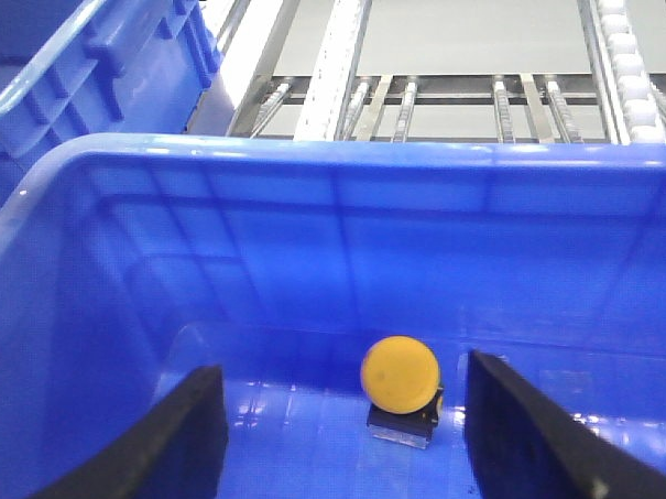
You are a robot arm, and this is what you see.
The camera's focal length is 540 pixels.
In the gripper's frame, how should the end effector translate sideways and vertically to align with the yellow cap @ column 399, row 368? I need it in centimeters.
2.8cm right / 7.7cm down
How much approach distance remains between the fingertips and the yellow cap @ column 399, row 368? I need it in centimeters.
13.2cm
